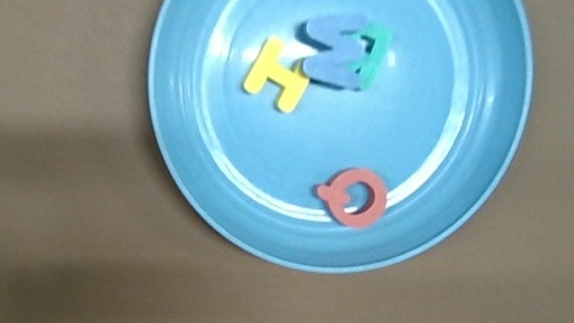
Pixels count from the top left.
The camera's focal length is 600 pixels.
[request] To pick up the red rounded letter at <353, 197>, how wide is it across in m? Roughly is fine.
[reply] 0.03 meters
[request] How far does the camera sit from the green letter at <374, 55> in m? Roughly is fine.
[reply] 0.32 meters
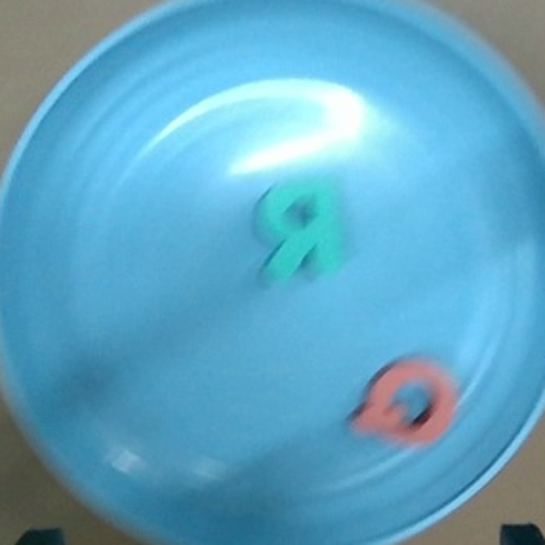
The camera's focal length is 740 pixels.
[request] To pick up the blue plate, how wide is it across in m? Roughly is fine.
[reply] 0.20 meters
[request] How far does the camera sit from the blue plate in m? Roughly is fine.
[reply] 0.24 meters
